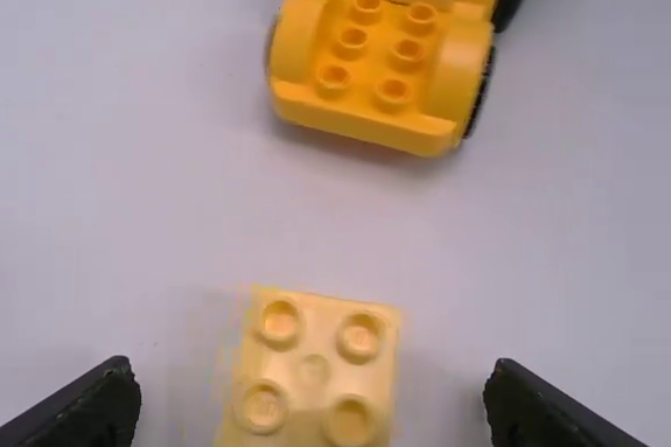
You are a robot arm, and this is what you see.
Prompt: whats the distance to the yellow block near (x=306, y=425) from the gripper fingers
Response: 1.3 centimeters.

